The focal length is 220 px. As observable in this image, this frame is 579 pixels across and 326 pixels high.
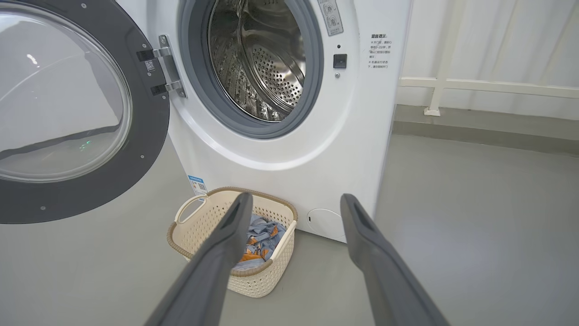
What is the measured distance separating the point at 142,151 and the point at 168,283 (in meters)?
0.320

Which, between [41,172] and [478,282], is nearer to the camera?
[41,172]

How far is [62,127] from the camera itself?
395 millimetres

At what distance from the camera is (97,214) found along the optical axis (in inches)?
29.97

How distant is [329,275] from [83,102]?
0.618 m

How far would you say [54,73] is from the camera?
367mm

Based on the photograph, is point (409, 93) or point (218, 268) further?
point (409, 93)

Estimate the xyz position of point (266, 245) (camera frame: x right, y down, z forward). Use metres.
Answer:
(-0.052, 0.198, 0.531)

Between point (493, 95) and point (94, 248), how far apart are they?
1.640 m

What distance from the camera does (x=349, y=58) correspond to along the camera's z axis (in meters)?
0.340

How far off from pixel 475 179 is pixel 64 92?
1.121 meters

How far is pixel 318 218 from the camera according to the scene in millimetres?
542

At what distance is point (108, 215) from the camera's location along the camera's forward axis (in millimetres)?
759

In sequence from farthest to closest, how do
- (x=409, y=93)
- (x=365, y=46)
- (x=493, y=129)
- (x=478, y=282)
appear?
(x=409, y=93)
(x=493, y=129)
(x=478, y=282)
(x=365, y=46)

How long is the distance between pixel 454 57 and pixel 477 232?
2.467ft

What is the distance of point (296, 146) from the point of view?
47.4 centimetres

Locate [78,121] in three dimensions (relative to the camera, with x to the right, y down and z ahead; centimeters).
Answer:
(-39.6, -7.8, 40.8)

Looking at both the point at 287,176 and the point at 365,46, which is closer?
the point at 365,46

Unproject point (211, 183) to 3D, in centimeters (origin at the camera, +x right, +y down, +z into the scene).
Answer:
(-22.7, 6.2, 66.0)

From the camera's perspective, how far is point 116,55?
39.7cm

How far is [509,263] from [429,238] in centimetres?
16.9

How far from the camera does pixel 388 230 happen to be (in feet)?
1.972

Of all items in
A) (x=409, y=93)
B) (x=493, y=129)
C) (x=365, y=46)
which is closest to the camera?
(x=365, y=46)
